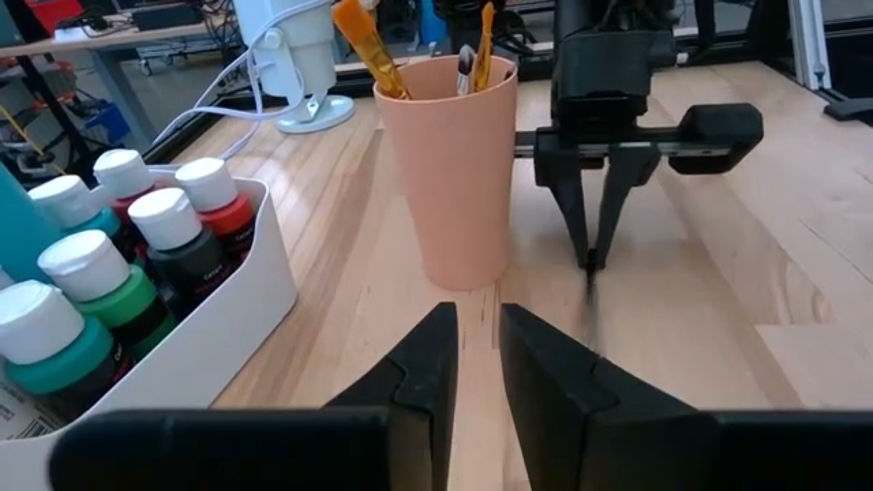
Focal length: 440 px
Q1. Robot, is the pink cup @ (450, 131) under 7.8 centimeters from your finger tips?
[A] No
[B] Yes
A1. A

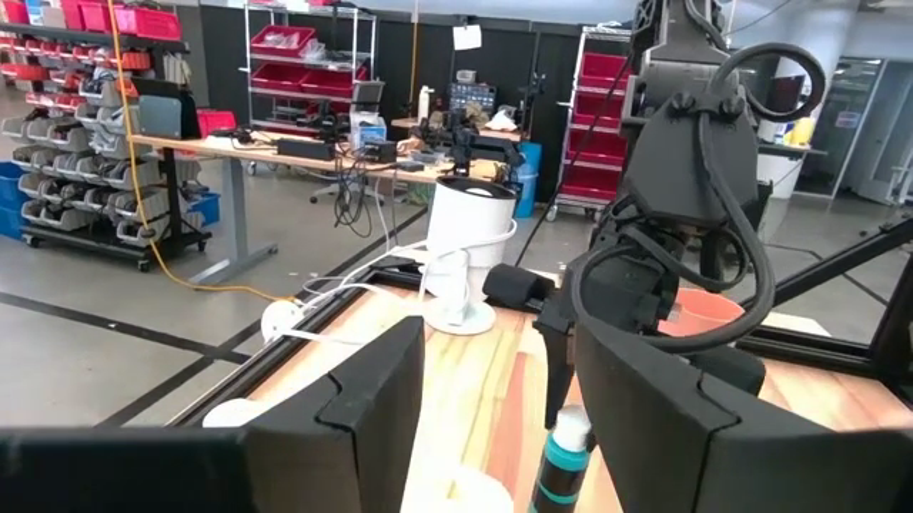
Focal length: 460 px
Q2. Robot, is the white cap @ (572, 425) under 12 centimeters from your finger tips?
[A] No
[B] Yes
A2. A

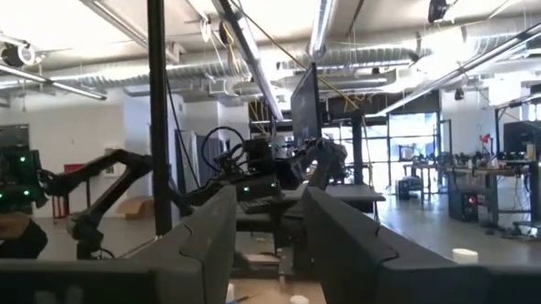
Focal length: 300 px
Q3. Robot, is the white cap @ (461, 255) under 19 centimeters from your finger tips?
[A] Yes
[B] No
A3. B

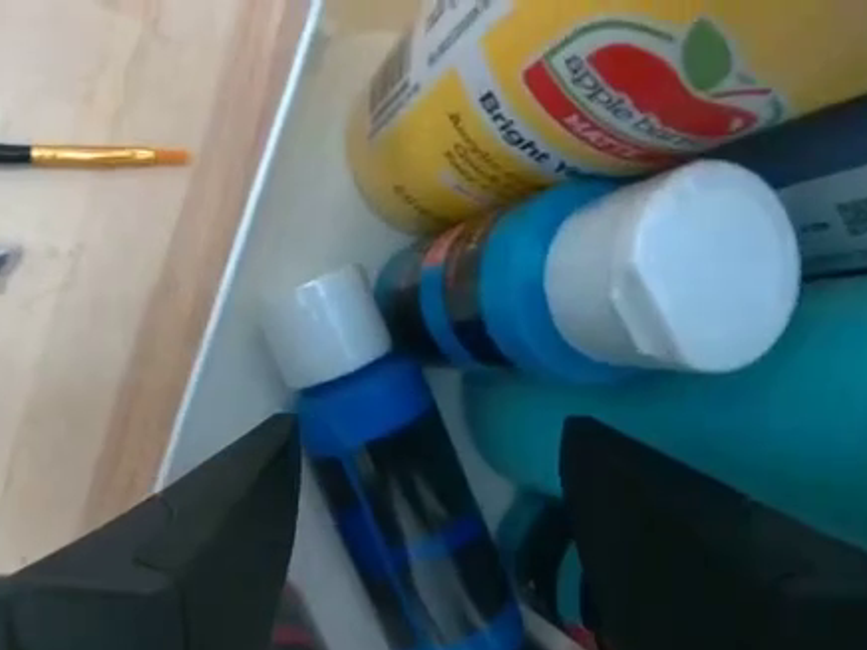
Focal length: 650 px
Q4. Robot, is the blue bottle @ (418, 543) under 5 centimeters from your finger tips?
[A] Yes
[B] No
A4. A

